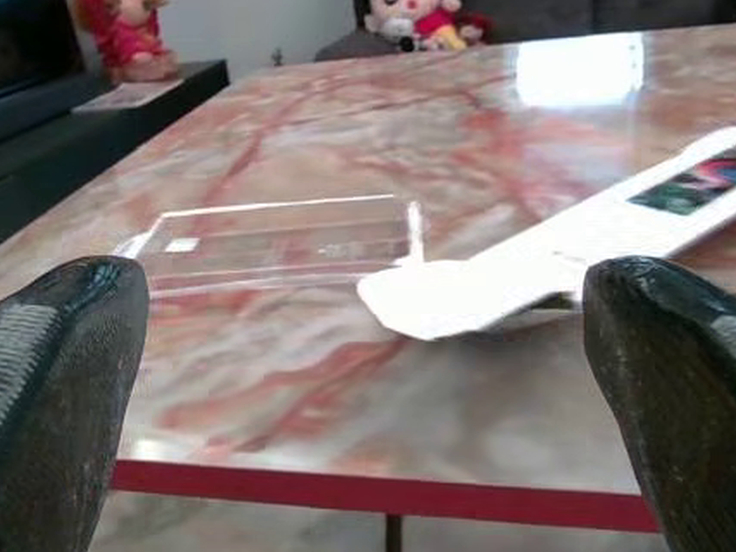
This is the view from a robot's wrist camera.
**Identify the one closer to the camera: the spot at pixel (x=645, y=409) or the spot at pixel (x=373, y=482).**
the spot at pixel (x=645, y=409)

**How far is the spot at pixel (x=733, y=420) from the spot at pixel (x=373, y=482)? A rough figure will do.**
0.20m

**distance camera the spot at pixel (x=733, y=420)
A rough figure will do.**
0.07m

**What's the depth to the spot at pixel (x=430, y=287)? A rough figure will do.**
0.28m

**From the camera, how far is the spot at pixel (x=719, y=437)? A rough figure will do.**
0.07m

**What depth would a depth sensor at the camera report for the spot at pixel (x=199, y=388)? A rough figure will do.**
0.31m

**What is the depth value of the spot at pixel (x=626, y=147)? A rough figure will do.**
0.53m

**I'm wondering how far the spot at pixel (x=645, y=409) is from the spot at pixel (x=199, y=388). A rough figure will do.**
0.25m

